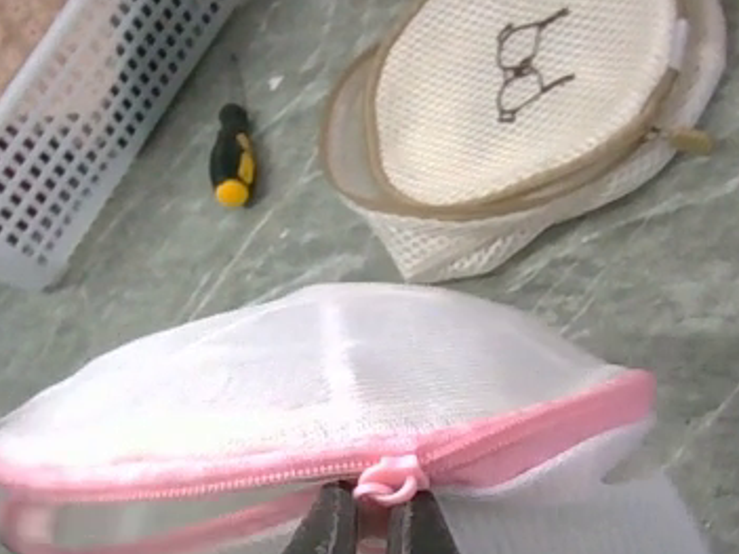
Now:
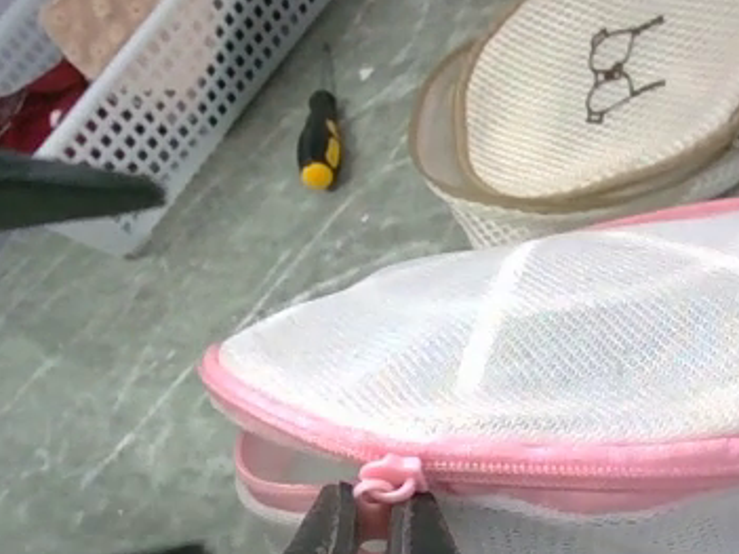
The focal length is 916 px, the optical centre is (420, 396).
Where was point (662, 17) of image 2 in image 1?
[566, 9]
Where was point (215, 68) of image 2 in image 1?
[119, 88]
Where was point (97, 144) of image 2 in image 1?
[0, 176]
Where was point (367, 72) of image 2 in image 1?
[276, 81]
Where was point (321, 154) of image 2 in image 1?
[233, 171]
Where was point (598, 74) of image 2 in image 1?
[508, 72]
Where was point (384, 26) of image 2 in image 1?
[290, 32]
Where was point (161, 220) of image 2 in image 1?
[76, 249]
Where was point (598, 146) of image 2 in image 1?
[512, 146]
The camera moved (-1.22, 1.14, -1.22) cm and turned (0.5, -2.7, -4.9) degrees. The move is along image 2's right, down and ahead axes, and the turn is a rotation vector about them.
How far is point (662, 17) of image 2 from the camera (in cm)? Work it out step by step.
In image 1: (566, 9)
Lens distortion: small
With the camera's turn undone = (566, 9) rotated by (-0.5, 2.7, 4.9) degrees = (642, 31)
Shift in x = 642 - 662 = -20 px
Pixels from centre = 642 - 420 = 222 px
Depth = (focal length * move right - pixels from centre * move ahead) / shift = (916 * (-1.22) - 222 * (-1.22)) / (-20) = (-1117.52 - (-270.84)) / (-20) = -846.68 / (-20) = 42.3 cm
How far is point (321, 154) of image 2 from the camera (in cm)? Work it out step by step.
In image 1: (233, 171)
Lens distortion: small
With the camera's turn undone = (233, 171) rotated by (-0.5, 2.7, 4.9) degrees = (297, 168)
Shift in x = 297 - 321 = -24 px
Pixels from centre = 297 - 420 = -123 px
Depth = (focal length * move right - pixels from centre * move ahead) / shift = (916 * (-1.22) - (-123) * (-1.22)) / (-24) = (-1117.52 - 150.06) / (-24) = -1267.58 / (-24) = 52.8 cm
